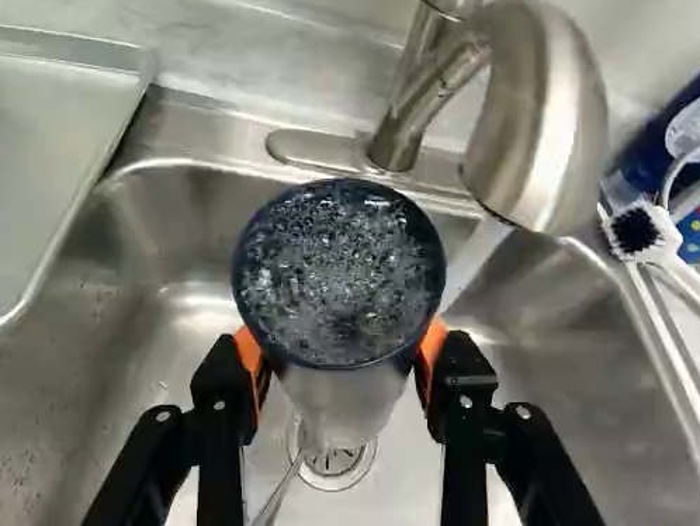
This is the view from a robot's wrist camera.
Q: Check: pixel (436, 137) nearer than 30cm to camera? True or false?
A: false
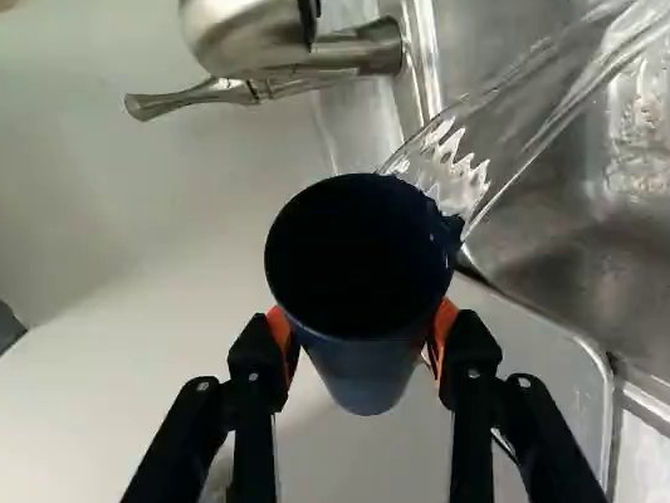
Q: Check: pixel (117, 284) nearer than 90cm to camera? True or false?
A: true
